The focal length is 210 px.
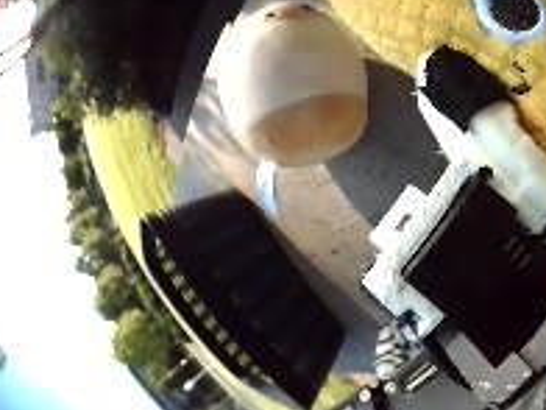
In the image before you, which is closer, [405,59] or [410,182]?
[405,59]

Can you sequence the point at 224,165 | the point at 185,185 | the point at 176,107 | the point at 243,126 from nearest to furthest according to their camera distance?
1. the point at 243,126
2. the point at 224,165
3. the point at 185,185
4. the point at 176,107

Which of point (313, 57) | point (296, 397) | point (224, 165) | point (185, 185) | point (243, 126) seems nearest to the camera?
point (313, 57)

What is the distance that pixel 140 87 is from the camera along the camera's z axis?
1497mm

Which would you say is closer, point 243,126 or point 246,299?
point 243,126

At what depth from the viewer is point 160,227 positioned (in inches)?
8.92

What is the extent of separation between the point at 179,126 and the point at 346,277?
1.53 m

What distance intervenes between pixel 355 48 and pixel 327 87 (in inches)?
1.78

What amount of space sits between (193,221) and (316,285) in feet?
0.63

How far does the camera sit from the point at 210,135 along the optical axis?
337 millimetres

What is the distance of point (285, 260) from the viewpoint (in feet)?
0.98

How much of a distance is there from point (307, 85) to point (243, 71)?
0.139ft

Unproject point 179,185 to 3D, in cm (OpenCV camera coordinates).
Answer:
(-22.2, -4.8, 49.2)

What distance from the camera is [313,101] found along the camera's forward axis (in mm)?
116

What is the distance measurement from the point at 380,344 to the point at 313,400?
13.1 centimetres

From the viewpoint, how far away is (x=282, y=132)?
13.2 centimetres

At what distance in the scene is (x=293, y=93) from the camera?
0.380 ft

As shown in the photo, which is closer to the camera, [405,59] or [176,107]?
[405,59]

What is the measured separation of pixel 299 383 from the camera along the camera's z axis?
20.8cm

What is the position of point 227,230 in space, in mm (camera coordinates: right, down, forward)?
(-60, 32, 274)

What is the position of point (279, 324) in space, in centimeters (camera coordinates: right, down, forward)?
(0.5, 15.0, 24.2)

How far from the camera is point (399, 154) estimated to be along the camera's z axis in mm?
159

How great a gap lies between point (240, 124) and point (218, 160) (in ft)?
0.69
